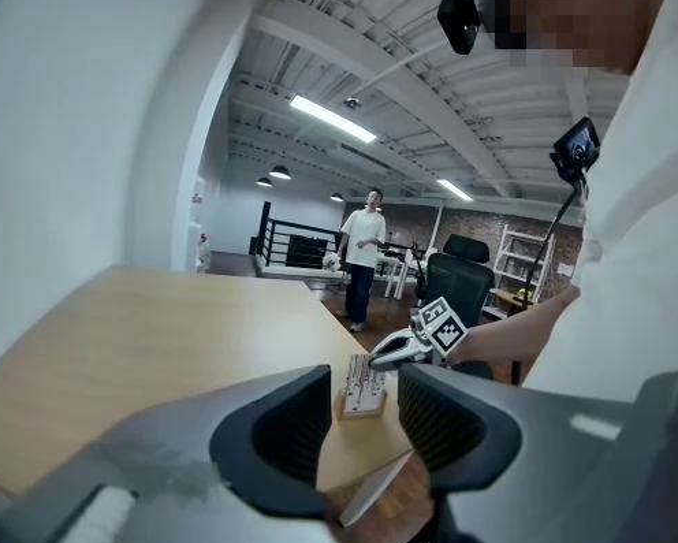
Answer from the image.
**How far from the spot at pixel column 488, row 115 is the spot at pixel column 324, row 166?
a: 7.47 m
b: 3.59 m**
b

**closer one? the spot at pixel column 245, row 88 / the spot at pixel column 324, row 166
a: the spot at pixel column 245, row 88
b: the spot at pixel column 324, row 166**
a

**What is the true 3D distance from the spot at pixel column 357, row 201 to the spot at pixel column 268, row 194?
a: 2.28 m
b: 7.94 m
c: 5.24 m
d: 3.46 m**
a

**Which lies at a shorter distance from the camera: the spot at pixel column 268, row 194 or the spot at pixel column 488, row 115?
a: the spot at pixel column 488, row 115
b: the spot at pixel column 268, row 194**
a

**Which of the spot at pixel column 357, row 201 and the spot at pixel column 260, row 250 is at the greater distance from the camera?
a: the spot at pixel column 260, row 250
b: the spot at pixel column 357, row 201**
b

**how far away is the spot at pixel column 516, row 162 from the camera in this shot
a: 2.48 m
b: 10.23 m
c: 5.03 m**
a

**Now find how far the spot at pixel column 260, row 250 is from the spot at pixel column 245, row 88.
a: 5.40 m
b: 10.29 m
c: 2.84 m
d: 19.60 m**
c

